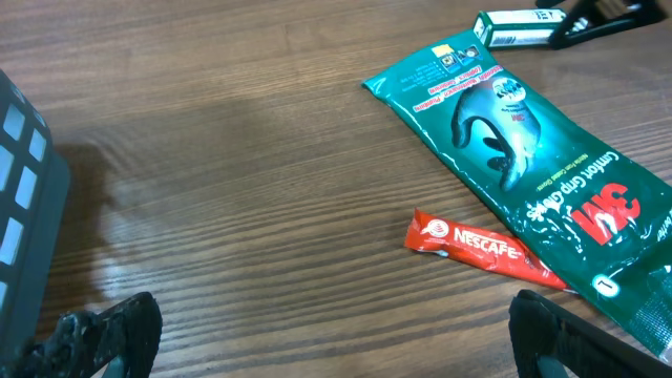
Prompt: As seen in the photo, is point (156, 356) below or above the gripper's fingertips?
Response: below

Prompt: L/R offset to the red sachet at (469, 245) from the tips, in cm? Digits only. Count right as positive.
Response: 9.6

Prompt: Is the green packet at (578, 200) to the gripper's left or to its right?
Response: right

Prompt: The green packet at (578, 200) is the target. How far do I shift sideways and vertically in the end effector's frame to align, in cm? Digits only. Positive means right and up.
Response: [18.8, -5.1]

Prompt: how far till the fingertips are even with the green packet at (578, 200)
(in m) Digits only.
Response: 0.162

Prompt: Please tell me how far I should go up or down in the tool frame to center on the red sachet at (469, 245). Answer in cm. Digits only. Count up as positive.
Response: -7.1

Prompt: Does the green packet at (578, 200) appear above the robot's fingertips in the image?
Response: yes

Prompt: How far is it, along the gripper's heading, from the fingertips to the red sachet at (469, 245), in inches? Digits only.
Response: 5.2

